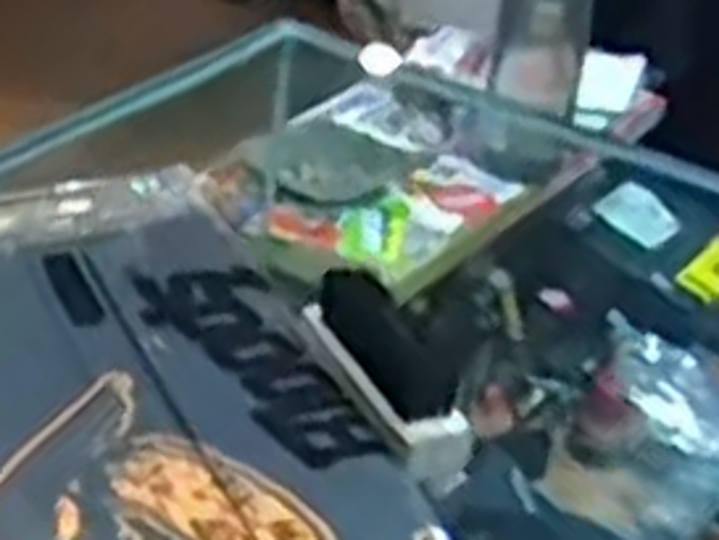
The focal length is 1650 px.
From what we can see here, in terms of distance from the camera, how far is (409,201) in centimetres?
118.3

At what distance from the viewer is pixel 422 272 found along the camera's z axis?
43.97 inches

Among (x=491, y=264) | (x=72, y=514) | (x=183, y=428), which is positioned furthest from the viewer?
(x=491, y=264)

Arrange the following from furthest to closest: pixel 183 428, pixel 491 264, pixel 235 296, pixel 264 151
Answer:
pixel 491 264, pixel 264 151, pixel 235 296, pixel 183 428

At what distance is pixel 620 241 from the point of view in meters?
1.458

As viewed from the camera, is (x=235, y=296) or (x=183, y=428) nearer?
(x=183, y=428)

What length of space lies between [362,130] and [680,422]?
60.6 centimetres

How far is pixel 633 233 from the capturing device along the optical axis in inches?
57.39

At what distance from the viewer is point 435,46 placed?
1.387m

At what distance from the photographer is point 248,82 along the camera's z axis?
1.078 meters

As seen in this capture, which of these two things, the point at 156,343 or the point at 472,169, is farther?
the point at 472,169

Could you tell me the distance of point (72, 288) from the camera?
70.9cm

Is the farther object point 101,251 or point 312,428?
point 101,251

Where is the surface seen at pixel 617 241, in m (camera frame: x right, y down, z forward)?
(0.221, -0.025, 1.455)

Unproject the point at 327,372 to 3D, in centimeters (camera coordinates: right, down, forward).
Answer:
(-1.3, 4.1, 66.7)

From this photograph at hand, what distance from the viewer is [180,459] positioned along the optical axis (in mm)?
622

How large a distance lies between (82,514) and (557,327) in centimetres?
84.8

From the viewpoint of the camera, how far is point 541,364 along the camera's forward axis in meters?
1.377

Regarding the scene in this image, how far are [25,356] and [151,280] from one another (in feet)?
0.225

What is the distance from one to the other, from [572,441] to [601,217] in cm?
21.1

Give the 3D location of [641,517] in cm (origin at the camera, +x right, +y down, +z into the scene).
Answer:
(21.3, 18.9, 128.5)

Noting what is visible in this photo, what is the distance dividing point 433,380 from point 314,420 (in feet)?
0.159

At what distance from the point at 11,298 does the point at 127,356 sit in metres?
0.062
